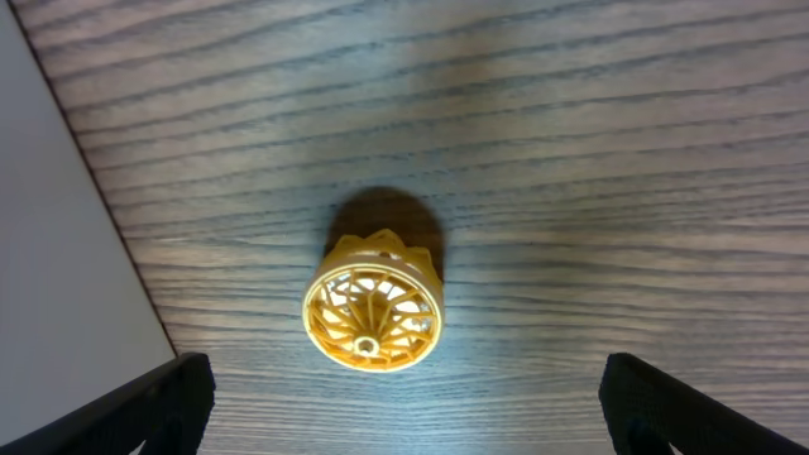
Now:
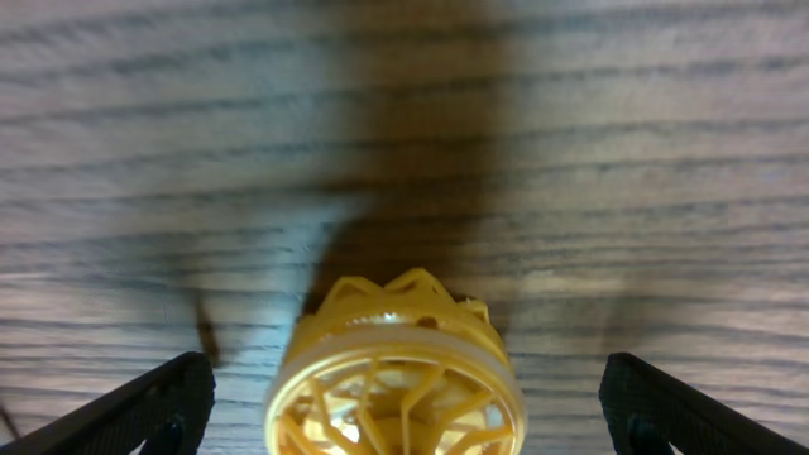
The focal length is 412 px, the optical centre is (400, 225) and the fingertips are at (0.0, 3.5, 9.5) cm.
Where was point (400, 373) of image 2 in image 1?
[367, 280]
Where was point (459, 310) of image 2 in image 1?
[406, 250]
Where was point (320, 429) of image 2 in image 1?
[330, 312]
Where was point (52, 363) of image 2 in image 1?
[187, 291]
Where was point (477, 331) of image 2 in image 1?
[412, 260]
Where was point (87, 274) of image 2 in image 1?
[206, 238]
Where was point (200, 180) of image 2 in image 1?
[263, 183]
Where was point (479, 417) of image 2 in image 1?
[413, 305]
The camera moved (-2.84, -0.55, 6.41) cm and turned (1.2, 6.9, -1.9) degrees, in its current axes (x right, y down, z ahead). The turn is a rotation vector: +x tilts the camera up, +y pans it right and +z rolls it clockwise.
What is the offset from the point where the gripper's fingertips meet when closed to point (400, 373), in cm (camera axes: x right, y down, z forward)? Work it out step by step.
Match in image 1: (367, 280)
Lens distortion: small
With the camera's turn undone = (367, 280) rotated by (-1.2, -6.9, 1.9) degrees = (314, 288)
Parallax in x = 314 − 400 = -86 px
Pixels from centre = 314 − 400 = -86 px
Depth = (focal length × move right − pixels from centre × move ahead) ÷ parallax = (412 × (-2.84) − (-86) × 6.41) ÷ (-86) = (-1170.08 − (-551.26)) ÷ (-86) = -618.82 ÷ (-86) = 7.2 cm
Right of the camera = (x − centre x) × depth ÷ focal length = (400 − 400) × 7.2 ÷ 412 = 0.0 cm
Down from the camera = (y − centre y) × depth ÷ focal length = (373 − 225) × 7.2 ÷ 412 = 2.6 cm
Offset = (right, down, depth) − fingertips = (0.0, 2.6, 7.2) − (0.0, 3.5, 9.5) = (0.0, -0.9, -2.3) cm
Would closing now pinch that exact spot? maybe
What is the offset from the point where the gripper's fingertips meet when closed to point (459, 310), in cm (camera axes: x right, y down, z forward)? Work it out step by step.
Match in image 1: (406, 250)
Lens distortion: small
With the camera's turn undone = (406, 250) rotated by (-1.2, -6.9, 1.9) degrees = (355, 258)
Parallax in x = 355 − 459 = -104 px
Pixels from centre = 355 − 400 = -45 px
Depth = (focal length × move right − pixels from centre × move ahead) ÷ parallax = (412 × (-2.84) − (-45) × 6.41) ÷ (-104) = (-1170.08 − (-288.45)) ÷ (-104) = -881.63 ÷ (-104) = 8.5 cm
Right of the camera = (x − centre x) × depth ÷ focal length = (459 − 400) × 8.5 ÷ 412 = 1.2 cm
Down from the camera = (y − centre y) × depth ÷ focal length = (310 − 225) × 8.5 ÷ 412 = 1.8 cm
Offset = (right, down, depth) − fingertips = (1.2, 1.8, 8.5) − (0.0, 3.5, 9.5) = (1.2, -1.7, -1.0) cm
Would closing now pinch that exact spot? no
